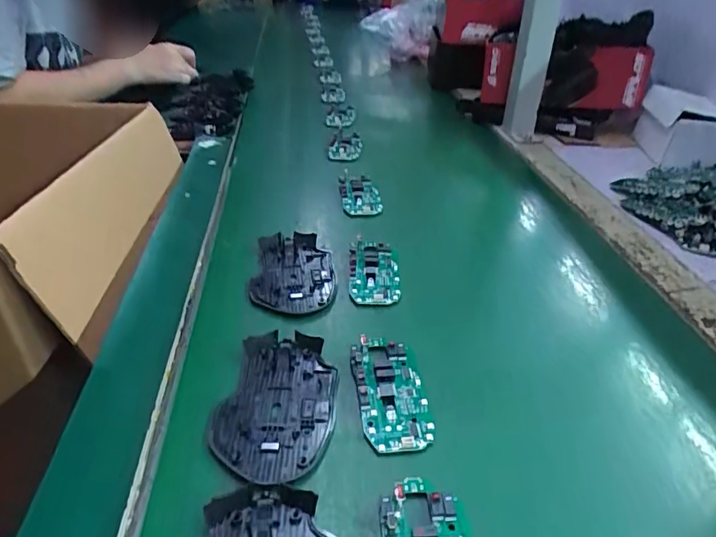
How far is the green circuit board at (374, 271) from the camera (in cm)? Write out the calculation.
Opposite edges: (359, 236), (359, 305)
Physical size ≈ 6.4 cm
Size in pixels = 305 − 236 = 69 px
Focal length ≈ 510 px
Depth = focal length × physical size / size in pixels = 510 × 6.4 / 69 = 47.3 cm
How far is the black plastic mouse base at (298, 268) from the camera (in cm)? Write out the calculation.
Opposite edges: (248, 285), (337, 285)
Physical size ≈ 8.0 cm
Size in pixels = 337 − 248 = 89 px
Depth = focal length × physical size / size in pixels = 510 × 8.0 / 89 = 45.8 cm
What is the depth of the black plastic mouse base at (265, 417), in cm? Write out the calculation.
Opposite edges: (274, 330), (274, 485)
Physical size ≈ 10.1 cm
Size in pixels = 485 − 330 = 155 px
Depth = focal length × physical size / size in pixels = 510 × 10.1 / 155 = 33.2 cm
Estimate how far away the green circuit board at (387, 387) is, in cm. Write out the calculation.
Opposite edges: (381, 338), (403, 453)
Physical size ≈ 7.8 cm
Size in pixels = √((403 − 381)² + (453 − 338)²) = 117 px
Depth = focal length × physical size / size in pixels = 510 × 7.8 / 117 = 34.0 cm
